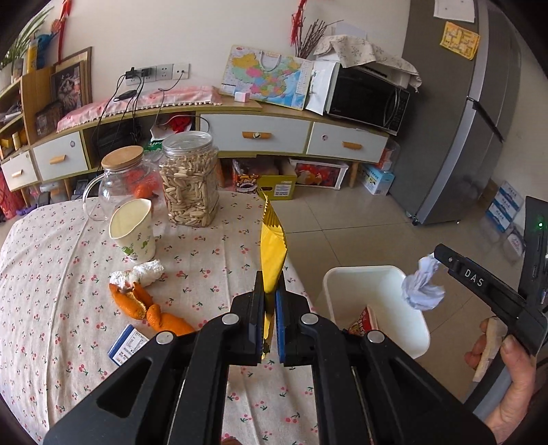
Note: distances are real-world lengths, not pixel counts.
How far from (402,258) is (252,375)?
2.949 ft

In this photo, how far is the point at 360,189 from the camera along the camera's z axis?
1223 mm

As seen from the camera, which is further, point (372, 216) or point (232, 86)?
point (372, 216)

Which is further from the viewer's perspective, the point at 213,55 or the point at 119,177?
the point at 213,55

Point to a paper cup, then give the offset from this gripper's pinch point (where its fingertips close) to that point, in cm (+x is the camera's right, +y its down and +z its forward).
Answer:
(133, 232), offset (-18.4, -2.6, 11.1)

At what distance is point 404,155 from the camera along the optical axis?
3.419ft

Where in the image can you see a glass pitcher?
(120, 184)

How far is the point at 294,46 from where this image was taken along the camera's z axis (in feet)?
2.50

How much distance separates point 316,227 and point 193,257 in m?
0.68

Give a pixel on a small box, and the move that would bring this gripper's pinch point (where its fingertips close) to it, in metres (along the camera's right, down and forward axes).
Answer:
(128, 343), offset (-0.170, 0.107, 0.052)

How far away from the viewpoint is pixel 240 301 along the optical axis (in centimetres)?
9.3

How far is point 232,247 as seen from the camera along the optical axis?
343 mm

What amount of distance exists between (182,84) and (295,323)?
3.732 ft

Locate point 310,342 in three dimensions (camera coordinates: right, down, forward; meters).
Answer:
(0.015, 0.043, 0.068)

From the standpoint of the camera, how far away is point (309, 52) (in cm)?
77.9

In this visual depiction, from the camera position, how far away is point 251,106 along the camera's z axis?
2.505 ft

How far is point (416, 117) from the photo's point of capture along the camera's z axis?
87.9 centimetres

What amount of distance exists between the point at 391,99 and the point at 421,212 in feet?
2.10

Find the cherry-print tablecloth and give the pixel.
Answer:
[51, 308]

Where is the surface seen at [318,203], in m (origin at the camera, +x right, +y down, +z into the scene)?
(0.243, -0.116, 1.038)

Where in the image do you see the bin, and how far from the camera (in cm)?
[360, 270], 41.7 cm

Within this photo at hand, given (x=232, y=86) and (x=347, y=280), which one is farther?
(x=232, y=86)

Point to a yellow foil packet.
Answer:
(273, 240)
